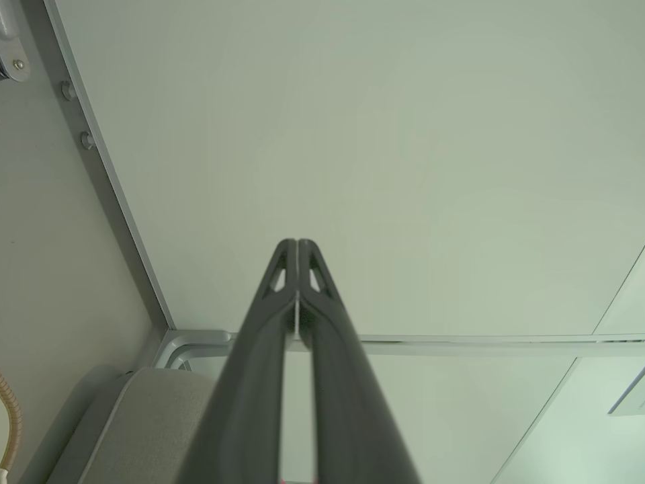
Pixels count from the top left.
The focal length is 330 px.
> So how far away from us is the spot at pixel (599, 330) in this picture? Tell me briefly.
The depth is 83.6 centimeters.
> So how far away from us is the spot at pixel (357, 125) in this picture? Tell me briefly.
The depth is 58.8 centimeters.
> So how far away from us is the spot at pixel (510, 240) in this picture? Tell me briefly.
The depth is 69.9 centimeters.
